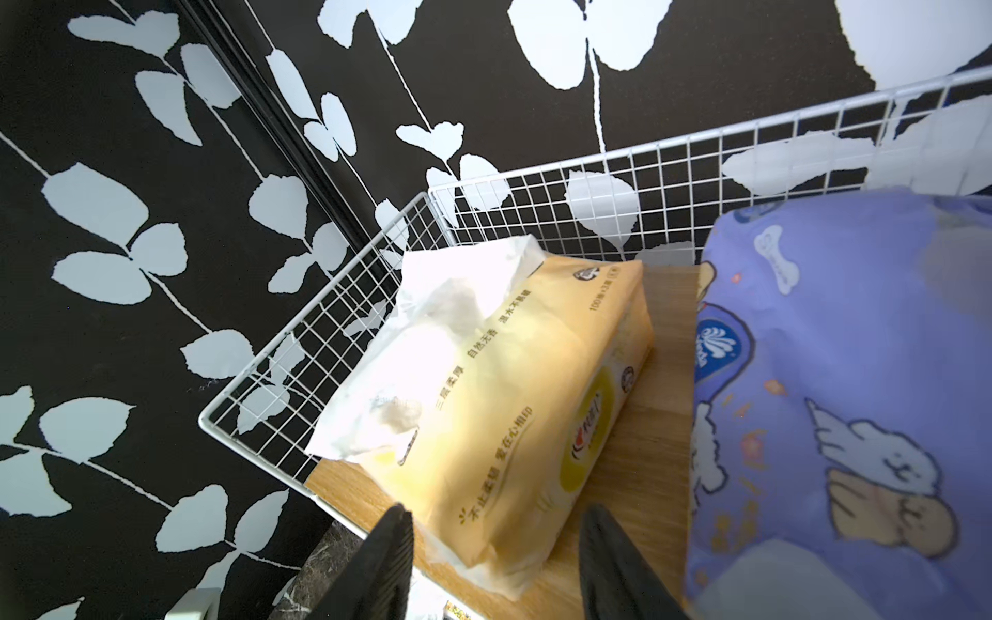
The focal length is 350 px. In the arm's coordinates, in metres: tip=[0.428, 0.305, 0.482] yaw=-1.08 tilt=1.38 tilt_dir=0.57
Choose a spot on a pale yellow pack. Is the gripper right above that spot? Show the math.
Pale yellow pack: pixel (516, 387)
Going straight down, the gripper lands at: (505, 531)
Gap right in the image ~ 0.010 m
Gap up in the image ~ 0.036 m
Image right, in the arm's axes = (cos(yaw), sin(yaw)) = (cos(-1.08), sin(-1.08)) = (0.471, -0.882)
Image up, in the arm's axes = (-sin(yaw), cos(yaw)) = (0.882, 0.471)
Move = gap right * image right + gap up * image up = 0.010 * (0.471, -0.882) + 0.036 * (0.882, 0.471) = (0.036, 0.008) m
Goal = tip + move = (0.428, 0.305) + (0.036, 0.008) = (0.464, 0.313) m
Distance to move = sqrt(0.036**2 + 0.008**2) = 0.037 m
Lined up (within 0.02 m)? 0.037 >= 0.02, so no
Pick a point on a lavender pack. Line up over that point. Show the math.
Lavender pack: pixel (838, 402)
Going straight down, the gripper lands at: (505, 531)
Gap right in the image ~ 0.091 m
Gap up in the image ~ 0.014 m
Image right, in the arm's axes = (cos(yaw), sin(yaw)) = (cos(-1.08), sin(-1.08)) = (0.471, -0.882)
Image up, in the arm's axes = (-sin(yaw), cos(yaw)) = (0.882, 0.471)
Move = gap right * image right + gap up * image up = 0.091 * (0.471, -0.882) + 0.014 * (0.882, 0.471) = (0.055, -0.074) m
Goal = tip + move = (0.428, 0.305) + (0.055, -0.074) = (0.483, 0.231) m
Distance to move = sqrt(0.055**2 + (-0.074)**2) = 0.092 m
Lined up to begin with (within 0.02 m)? 0.092 >= 0.02, so no
